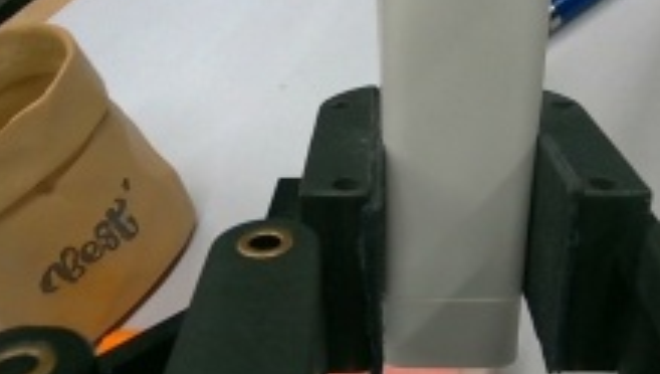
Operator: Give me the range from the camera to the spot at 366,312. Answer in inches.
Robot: 3.3 in
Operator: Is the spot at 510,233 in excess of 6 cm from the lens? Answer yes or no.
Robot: Yes
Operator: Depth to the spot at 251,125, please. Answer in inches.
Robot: 11.0 in
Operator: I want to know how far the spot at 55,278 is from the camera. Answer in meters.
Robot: 0.202 m
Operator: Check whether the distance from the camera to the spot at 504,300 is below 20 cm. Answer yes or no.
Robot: Yes
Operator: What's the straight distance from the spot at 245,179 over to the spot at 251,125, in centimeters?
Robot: 3.2 cm
